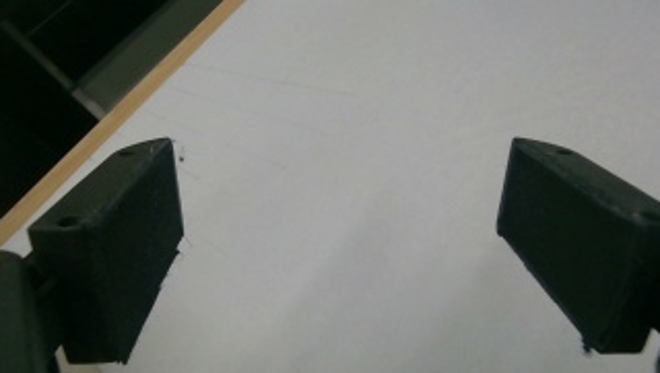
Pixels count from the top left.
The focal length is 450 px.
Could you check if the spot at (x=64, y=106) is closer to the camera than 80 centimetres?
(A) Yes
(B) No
B
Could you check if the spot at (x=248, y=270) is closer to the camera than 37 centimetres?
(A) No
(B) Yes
B
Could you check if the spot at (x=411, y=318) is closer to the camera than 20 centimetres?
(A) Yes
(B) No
A
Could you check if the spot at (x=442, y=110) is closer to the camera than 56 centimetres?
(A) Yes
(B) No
A
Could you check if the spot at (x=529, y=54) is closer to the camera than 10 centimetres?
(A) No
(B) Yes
A
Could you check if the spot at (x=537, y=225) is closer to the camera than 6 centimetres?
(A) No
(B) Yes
A
